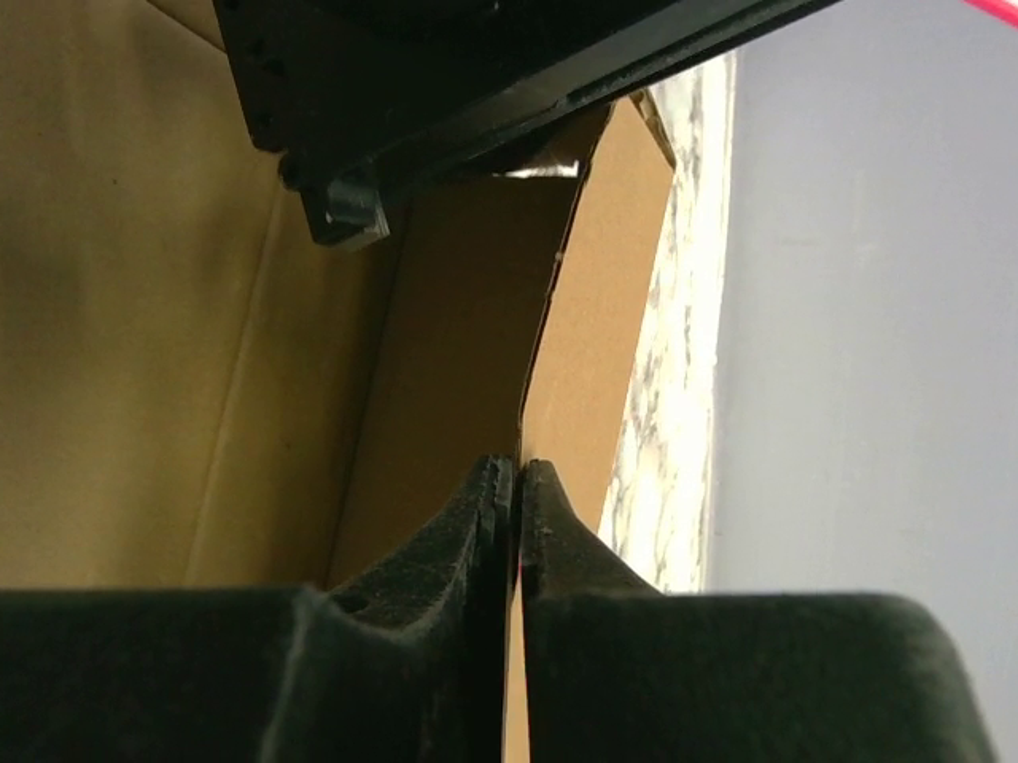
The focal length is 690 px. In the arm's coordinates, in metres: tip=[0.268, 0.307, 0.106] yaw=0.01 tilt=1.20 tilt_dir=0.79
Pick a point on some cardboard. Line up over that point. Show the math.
Cardboard: pixel (188, 401)
Where the gripper would land: (242, 431)
Gap right in the image ~ -0.014 m
Gap up in the image ~ 0.011 m
Image right, in the arm's axes = (cos(yaw), sin(yaw)) = (cos(0.01), sin(0.01)) = (1.000, 0.010)
Image up, in the arm's axes = (-sin(yaw), cos(yaw)) = (-0.010, 1.000)
Move = gap right * image right + gap up * image up = -0.014 * (1.000, 0.010) + 0.011 * (-0.010, 1.000) = (-0.014, 0.011) m
Goal = tip + move = (0.268, 0.307) + (-0.014, 0.011) = (0.254, 0.318) m
Distance to move = sqrt((-0.014)**2 + 0.011**2) = 0.018 m
Lined up already (within 0.02 m)? 0.018 < 0.02, so yes
